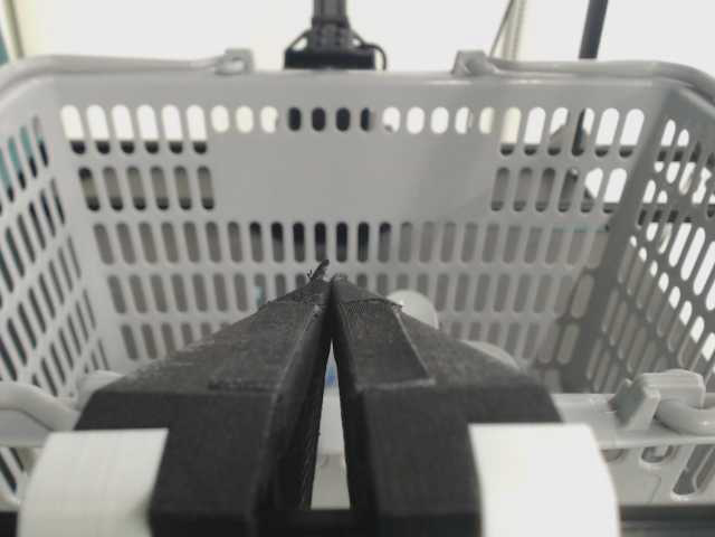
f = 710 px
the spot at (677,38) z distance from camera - 103.3 centimetres
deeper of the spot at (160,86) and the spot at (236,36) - The spot at (236,36)
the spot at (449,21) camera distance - 97.8 centimetres
